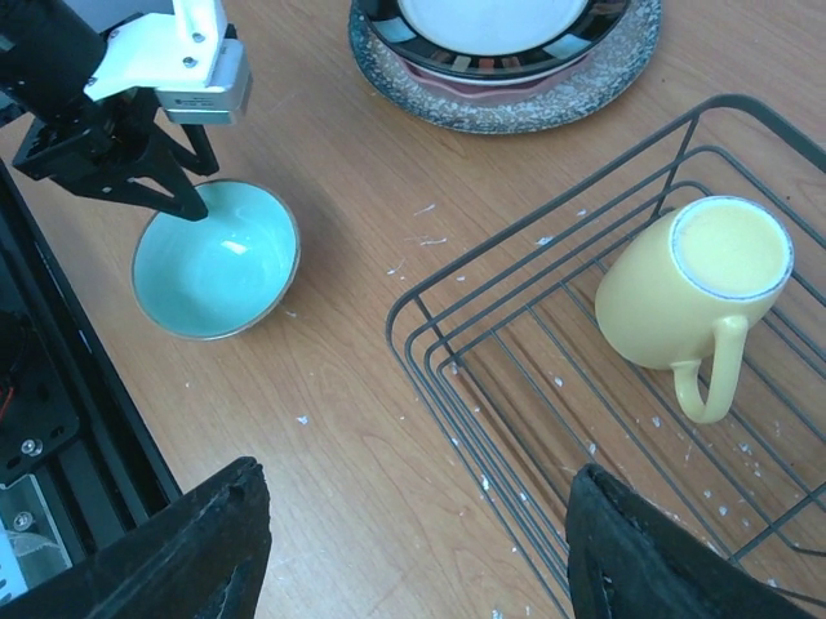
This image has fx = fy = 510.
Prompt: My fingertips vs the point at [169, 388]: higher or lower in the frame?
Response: In the frame, the fingertips appear lower than the point at [169, 388].

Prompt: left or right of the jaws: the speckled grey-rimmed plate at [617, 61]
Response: My answer: right.

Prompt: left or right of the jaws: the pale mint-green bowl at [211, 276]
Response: My answer: left.

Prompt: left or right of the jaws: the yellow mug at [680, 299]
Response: My answer: right.

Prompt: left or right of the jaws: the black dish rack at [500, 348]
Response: My answer: right.

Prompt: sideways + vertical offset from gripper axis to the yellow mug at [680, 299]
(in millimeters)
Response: To center the yellow mug at [680, 299] on the tool axis, the gripper moves 129 mm to the right and 39 mm down.

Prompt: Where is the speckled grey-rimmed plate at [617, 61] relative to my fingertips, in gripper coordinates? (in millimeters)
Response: You'd move 166 mm to the right, 61 mm up and 403 mm forward.

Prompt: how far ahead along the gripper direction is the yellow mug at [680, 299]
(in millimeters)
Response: I'd say 154 mm.

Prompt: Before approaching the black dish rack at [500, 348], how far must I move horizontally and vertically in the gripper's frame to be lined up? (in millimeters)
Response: In gripper coordinates, pointing the fingers straight at the black dish rack at [500, 348] calls for a shift of 58 mm to the right and 122 mm down.

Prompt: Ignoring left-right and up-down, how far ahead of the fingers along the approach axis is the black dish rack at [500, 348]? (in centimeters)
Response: 24.0 cm.

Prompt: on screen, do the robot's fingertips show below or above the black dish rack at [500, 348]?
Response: In the picture, the robot's fingertips are below the black dish rack at [500, 348].

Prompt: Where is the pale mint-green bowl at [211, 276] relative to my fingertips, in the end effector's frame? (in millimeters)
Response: Measured from the fingertips in the end effector's frame, the pale mint-green bowl at [211, 276] lies 159 mm to the left, 84 mm down and 278 mm forward.

